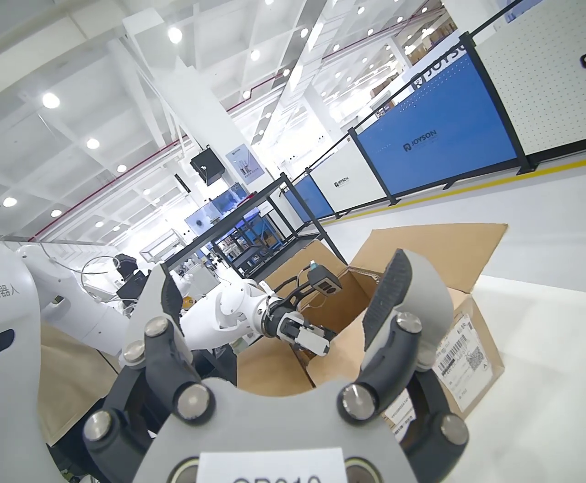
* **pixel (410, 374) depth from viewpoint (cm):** 6
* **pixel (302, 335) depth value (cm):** 29
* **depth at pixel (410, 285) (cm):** 8
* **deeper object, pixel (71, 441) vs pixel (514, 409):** pixel (71, 441)
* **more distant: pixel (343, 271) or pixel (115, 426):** pixel (343, 271)
